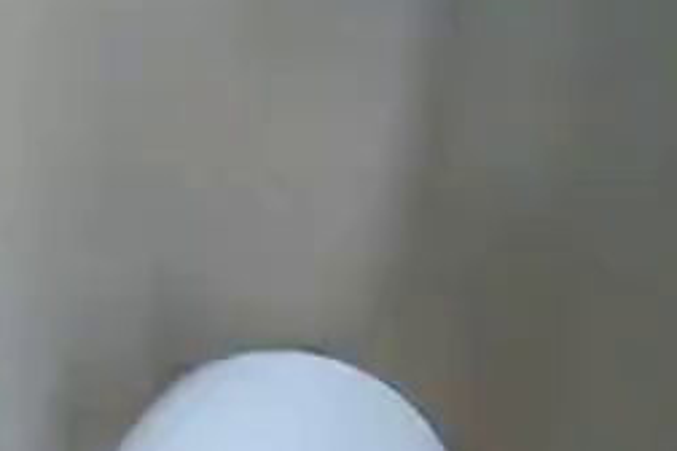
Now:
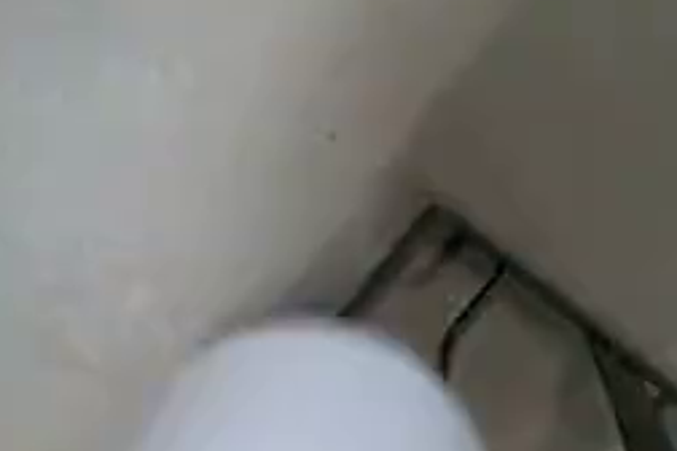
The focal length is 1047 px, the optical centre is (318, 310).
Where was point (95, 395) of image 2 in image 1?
out of view
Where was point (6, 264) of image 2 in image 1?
out of view
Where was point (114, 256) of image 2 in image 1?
out of view
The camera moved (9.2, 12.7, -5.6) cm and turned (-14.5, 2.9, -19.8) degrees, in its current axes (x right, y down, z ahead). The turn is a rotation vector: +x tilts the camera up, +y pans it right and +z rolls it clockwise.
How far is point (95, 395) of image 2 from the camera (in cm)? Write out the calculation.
Same point in image 1: out of view, so can't triangulate
Depth by eye ≈ 33.3 cm
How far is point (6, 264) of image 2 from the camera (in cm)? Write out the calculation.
Same point in image 1: out of view, so can't triangulate
Depth by eye ≈ 32.2 cm
